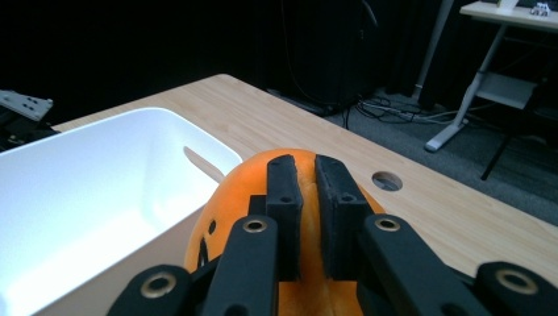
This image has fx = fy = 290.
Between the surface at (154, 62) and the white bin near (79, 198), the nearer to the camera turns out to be the white bin near (79, 198).
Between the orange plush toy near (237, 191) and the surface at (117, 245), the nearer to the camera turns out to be the orange plush toy near (237, 191).
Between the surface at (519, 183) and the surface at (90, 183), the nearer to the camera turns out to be the surface at (90, 183).
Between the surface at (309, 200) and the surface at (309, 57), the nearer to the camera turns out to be the surface at (309, 200).
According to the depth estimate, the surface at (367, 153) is 53.3 cm from the camera.
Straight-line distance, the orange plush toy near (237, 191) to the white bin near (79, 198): 30.7 cm.
